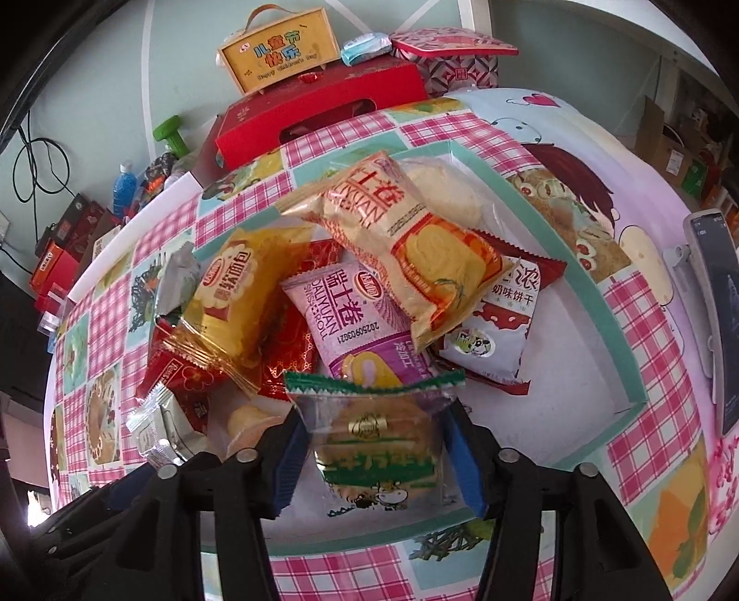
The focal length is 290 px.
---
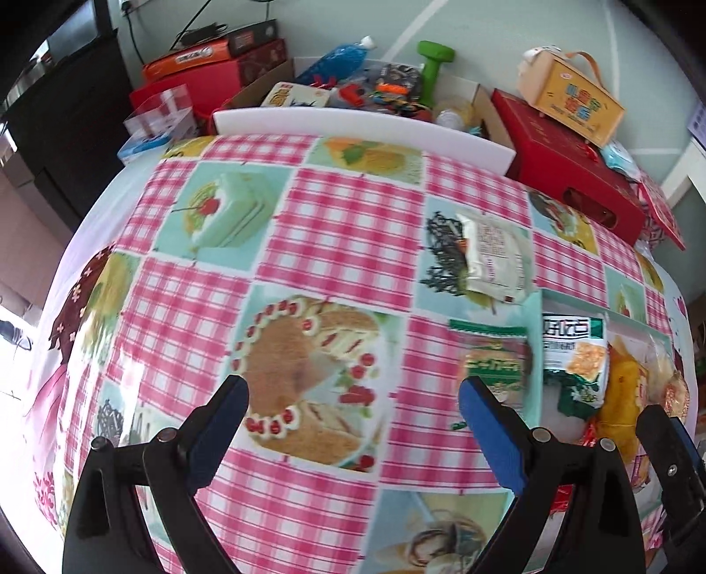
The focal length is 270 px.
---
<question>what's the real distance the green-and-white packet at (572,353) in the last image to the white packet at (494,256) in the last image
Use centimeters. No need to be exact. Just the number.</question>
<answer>10</answer>
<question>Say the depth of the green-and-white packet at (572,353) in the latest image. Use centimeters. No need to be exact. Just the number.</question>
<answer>15</answer>
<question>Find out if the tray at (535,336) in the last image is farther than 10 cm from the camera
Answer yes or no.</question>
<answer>yes</answer>
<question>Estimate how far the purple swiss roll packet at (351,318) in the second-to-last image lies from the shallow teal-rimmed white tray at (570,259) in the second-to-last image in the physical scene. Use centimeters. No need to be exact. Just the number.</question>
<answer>12</answer>
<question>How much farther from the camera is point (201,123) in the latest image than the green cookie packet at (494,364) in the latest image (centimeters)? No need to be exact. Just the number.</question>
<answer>22</answer>
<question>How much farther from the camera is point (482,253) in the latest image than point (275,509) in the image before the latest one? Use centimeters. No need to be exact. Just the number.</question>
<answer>14</answer>
